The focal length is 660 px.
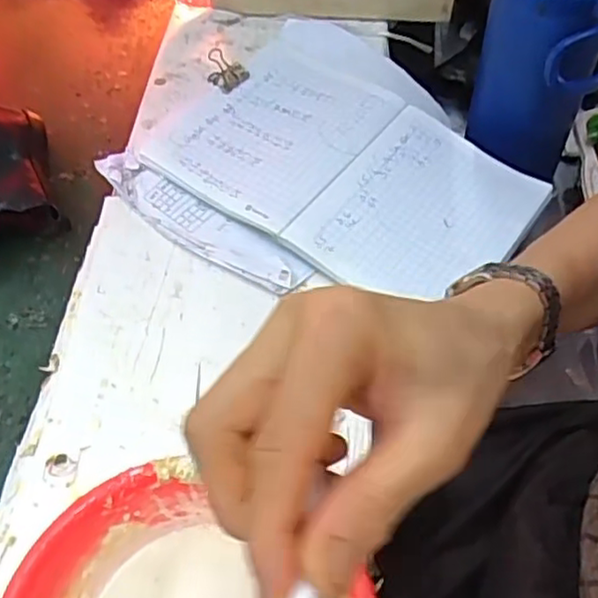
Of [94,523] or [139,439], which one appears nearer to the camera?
[94,523]

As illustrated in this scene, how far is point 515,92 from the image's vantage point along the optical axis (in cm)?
57.2

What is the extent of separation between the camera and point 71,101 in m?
0.691

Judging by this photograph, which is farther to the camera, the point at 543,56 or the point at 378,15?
the point at 378,15

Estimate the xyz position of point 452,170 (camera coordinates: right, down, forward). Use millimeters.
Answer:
(138, -115, 596)

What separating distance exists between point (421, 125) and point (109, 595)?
0.459 metres

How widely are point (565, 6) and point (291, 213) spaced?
26.4 cm

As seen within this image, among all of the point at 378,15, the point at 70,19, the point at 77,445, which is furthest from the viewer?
the point at 70,19

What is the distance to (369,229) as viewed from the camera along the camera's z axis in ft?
1.792

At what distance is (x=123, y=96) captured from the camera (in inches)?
27.38

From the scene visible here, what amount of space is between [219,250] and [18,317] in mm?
177

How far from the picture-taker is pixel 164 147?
591mm

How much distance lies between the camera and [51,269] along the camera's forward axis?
0.576 m

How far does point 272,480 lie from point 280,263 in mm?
349

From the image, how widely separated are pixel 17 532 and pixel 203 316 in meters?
0.194

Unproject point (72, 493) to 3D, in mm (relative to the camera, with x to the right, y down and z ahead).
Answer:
(-150, 129, 439)

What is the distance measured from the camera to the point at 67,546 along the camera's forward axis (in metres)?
0.362

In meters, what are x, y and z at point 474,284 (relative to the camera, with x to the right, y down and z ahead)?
(0.079, -0.007, 0.300)

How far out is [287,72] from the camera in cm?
64.9

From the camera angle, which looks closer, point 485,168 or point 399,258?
point 399,258

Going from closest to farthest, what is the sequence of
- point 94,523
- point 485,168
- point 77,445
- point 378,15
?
point 94,523, point 77,445, point 485,168, point 378,15

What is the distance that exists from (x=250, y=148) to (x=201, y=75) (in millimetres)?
125

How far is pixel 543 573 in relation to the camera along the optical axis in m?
0.401
